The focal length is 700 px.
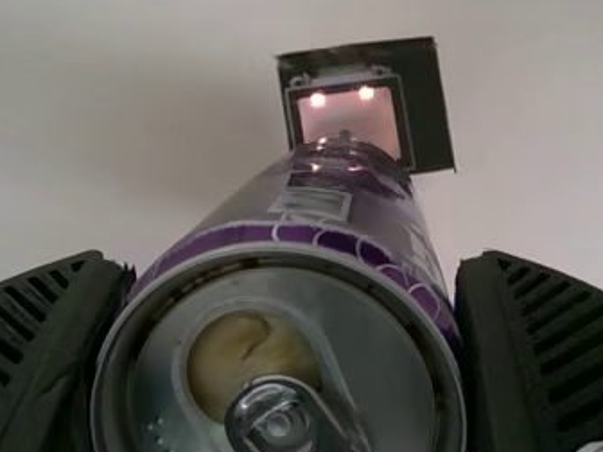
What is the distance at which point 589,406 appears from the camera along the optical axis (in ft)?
0.270

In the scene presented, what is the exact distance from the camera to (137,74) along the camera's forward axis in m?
0.300

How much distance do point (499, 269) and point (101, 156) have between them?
0.221 meters

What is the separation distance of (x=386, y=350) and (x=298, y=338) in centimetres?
1.3

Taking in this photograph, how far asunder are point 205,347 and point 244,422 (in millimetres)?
12

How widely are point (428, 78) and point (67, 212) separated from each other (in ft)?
0.541

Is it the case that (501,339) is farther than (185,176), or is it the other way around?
(185,176)

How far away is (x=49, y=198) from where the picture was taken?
29.7 centimetres

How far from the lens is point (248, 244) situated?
10.1cm

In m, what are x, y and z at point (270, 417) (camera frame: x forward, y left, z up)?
(0.101, 0.004, -0.027)

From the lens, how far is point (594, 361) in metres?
0.089

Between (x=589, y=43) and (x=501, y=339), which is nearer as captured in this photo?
(x=501, y=339)

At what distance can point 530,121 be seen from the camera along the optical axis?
30.8cm

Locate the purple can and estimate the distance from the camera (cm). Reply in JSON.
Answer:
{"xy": [279, 391], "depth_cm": 10.0}

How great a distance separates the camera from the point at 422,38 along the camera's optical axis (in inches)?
12.05

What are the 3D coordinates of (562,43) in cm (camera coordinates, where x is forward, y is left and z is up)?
(30.9, -11.9, 8.3)

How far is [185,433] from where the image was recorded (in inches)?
4.15
